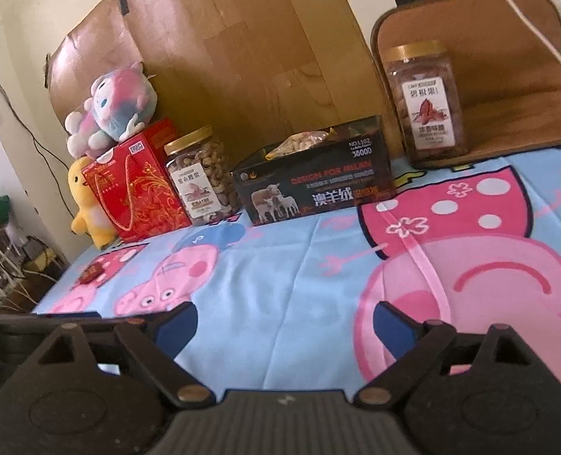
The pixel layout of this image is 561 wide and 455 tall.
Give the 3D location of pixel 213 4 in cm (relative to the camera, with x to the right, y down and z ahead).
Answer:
(-11.8, -39.4, 42.7)

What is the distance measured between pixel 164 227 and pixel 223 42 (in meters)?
0.364

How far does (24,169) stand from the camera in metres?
0.641

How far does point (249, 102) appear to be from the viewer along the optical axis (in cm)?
52.7

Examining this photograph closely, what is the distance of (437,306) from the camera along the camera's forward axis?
18.9 centimetres

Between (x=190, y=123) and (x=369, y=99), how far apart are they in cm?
34.7

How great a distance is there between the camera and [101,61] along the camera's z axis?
530mm

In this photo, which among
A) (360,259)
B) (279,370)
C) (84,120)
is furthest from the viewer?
(84,120)

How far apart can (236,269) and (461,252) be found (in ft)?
0.756

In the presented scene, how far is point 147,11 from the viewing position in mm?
453

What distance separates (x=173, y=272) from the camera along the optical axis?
39.5 centimetres

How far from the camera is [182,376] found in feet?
0.204

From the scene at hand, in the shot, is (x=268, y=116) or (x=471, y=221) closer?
(x=471, y=221)

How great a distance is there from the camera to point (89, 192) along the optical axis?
57.3 cm

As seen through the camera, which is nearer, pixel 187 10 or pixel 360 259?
pixel 360 259

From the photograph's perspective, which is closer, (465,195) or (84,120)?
(465,195)

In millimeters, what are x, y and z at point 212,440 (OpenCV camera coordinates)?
(-12, 36, 42)

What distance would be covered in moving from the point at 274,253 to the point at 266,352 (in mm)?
135

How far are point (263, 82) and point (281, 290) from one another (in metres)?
0.386

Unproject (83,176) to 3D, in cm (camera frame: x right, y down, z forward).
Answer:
(-42.7, -11.1, 56.0)

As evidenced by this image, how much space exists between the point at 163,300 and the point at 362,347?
250 mm

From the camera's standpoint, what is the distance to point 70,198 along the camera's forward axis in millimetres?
784

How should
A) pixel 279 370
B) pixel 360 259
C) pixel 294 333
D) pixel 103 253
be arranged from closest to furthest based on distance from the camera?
pixel 279 370 → pixel 294 333 → pixel 360 259 → pixel 103 253
